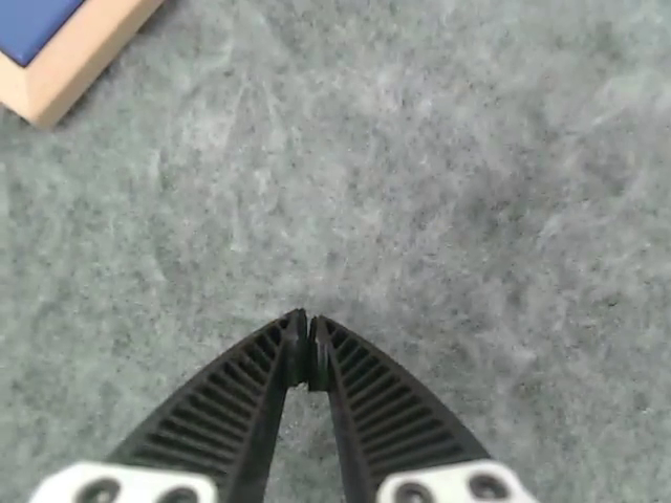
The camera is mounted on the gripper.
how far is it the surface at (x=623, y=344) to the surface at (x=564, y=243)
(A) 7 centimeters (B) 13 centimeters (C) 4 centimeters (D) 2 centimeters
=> C
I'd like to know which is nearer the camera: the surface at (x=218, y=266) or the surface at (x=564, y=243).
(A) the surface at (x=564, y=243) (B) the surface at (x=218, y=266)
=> B
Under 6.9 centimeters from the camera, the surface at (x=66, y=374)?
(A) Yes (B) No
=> B
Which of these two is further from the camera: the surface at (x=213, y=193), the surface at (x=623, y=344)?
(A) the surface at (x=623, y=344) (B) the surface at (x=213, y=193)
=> A
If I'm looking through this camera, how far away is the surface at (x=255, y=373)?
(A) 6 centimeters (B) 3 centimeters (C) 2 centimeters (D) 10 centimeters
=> D
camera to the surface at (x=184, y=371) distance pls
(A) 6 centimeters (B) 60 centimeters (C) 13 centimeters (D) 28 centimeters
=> C
